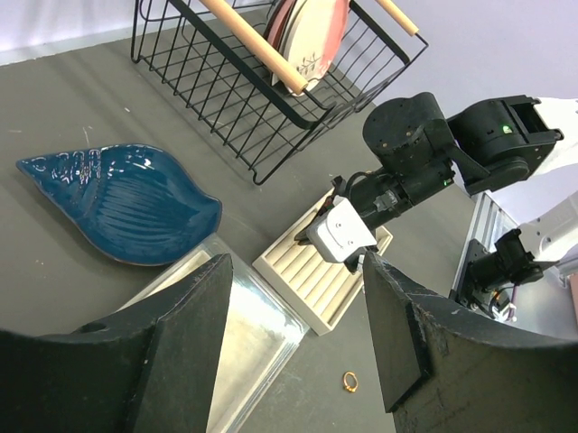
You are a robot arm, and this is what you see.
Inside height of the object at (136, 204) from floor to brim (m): 0.019 metres
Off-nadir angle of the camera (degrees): 43°
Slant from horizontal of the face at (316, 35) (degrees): 71°
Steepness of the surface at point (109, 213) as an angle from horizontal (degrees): 7°
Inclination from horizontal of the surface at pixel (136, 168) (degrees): 23°
